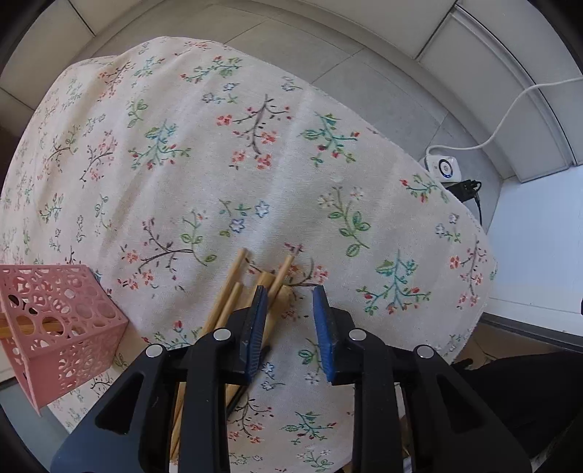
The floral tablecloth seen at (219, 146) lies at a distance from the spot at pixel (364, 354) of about 14.4 centimeters.
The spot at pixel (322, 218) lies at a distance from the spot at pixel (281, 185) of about 3.3 centimeters.
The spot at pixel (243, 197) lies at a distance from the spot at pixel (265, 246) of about 3.3 centimeters.
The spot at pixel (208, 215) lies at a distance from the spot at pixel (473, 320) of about 22.8 centimeters.
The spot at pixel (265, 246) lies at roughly 13.5 centimeters from the camera.
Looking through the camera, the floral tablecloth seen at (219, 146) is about 13.7 centimeters away.
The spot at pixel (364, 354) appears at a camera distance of 6.7 centimeters.
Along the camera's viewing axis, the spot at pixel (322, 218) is 13.8 centimeters out.
